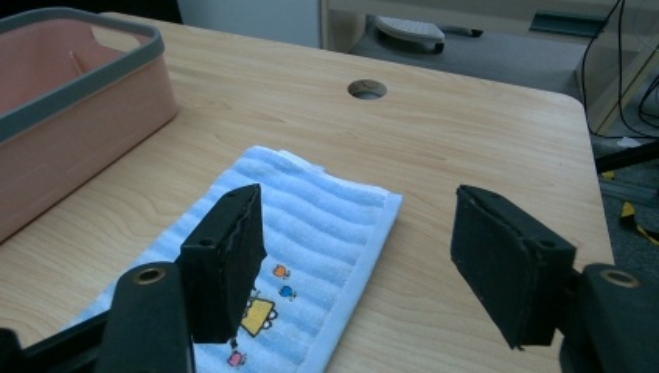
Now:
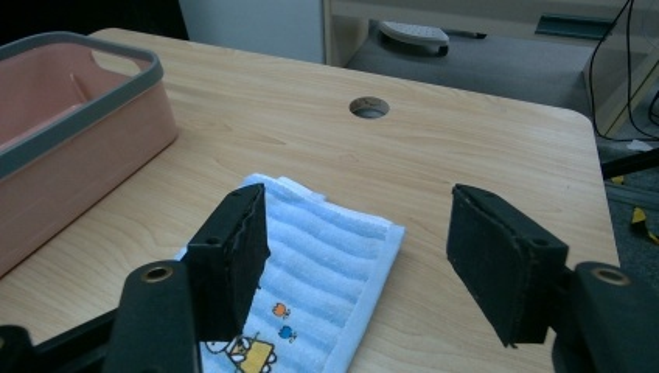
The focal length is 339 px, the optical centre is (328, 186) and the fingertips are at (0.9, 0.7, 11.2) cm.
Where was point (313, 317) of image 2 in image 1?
[312, 278]
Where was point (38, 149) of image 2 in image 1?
[40, 114]
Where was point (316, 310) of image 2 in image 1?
[315, 271]
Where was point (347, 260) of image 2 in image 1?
[346, 226]
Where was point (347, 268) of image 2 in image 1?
[346, 233]
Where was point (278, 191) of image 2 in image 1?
[278, 162]
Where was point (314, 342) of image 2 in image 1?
[314, 300]
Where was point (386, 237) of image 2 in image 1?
[384, 204]
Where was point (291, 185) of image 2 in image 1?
[290, 157]
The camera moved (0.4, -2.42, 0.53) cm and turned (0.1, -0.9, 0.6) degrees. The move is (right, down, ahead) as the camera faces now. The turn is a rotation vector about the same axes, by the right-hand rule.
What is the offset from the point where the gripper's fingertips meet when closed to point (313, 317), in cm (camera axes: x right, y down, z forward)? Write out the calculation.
In image 1: (312, 278)
Lens distortion: small
Without the rotation = (312, 278) rotated by (-0.1, 0.9, -0.6) degrees = (318, 279)
Shift in y = 279 - 317 = -38 px
Pixels from centre = 279 - 186 = 93 px
Depth = (focal length * move down - pixels from centre * move ahead) / shift = (339 * (-2.42) - 93 * 0.53) / (-38) = (-820.38 - 49.29) / (-38) = -869.67 / (-38) = 22.9 cm
Right of the camera = (x - centre x) * depth / focal length = (313 - 328) * 22.9 / 339 = -1.0 cm
Down from the camera = (y - centre y) * depth / focal length = (317 - 186) * 22.9 / 339 = 8.8 cm
From the fingertips = (right, down, depth) - fingertips = (-1.0, 8.8, 22.9) - (0.9, 0.7, 11.2) = (-1.9, 8.1, 11.7) cm
If I closed now, would that point be between the fingertips? no
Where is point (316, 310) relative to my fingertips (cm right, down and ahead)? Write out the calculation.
In image 1: (315, 271)
Lens distortion: small
Without the rotation = (315, 271) rotated by (-0.1, 0.9, -0.6) degrees = (321, 272)
Shift in y = 272 - 310 = -38 px
Pixels from centre = 272 - 186 = 86 px
Depth = (focal length * move down - pixels from centre * move ahead) / shift = (339 * (-2.42) - 86 * 0.53) / (-38) = (-820.38 - 45.58) / (-38) = -865.96 / (-38) = 22.8 cm
Right of the camera = (x - centre x) * depth / focal length = (316 - 328) * 22.8 / 339 = -0.8 cm
Down from the camera = (y - centre y) * depth / focal length = (310 - 186) * 22.8 / 339 = 8.3 cm
From the fingertips = (right, down, depth) - fingertips = (-0.8, 8.3, 22.8) - (0.9, 0.7, 11.2) = (-1.7, 7.6, 11.6) cm
If I closed now, would that point be between the fingertips? no
